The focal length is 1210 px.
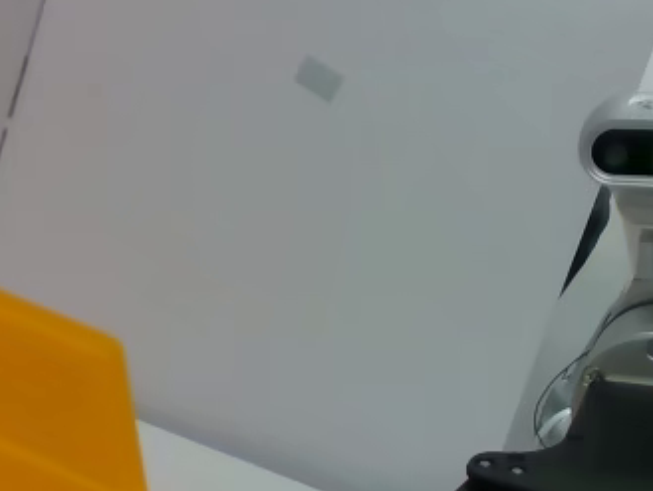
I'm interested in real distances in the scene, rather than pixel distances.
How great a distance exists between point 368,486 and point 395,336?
109 mm

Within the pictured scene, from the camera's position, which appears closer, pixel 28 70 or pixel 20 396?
pixel 20 396

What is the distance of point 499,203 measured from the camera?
0.828m

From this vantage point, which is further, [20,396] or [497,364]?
[497,364]

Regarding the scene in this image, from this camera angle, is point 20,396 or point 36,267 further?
point 36,267

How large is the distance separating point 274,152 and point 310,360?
14.8cm

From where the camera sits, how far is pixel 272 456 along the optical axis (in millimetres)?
856

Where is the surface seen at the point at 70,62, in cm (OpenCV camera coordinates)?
(-17.9, -12.7, 86.1)

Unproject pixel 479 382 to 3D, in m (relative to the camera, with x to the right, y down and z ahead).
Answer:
(0.107, 0.096, 0.837)

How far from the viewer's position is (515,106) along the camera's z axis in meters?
0.823

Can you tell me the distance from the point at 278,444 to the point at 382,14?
307 millimetres

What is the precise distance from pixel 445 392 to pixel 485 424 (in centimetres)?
3.6

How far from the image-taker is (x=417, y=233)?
83.5cm

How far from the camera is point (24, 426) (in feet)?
1.714

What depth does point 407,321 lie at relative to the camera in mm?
840

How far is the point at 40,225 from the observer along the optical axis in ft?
2.859

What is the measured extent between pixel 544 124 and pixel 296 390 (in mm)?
252

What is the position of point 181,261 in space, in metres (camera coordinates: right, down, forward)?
(-0.103, 0.011, 0.858)

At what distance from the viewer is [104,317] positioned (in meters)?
0.869

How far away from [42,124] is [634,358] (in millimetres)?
575

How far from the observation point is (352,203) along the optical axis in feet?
2.755
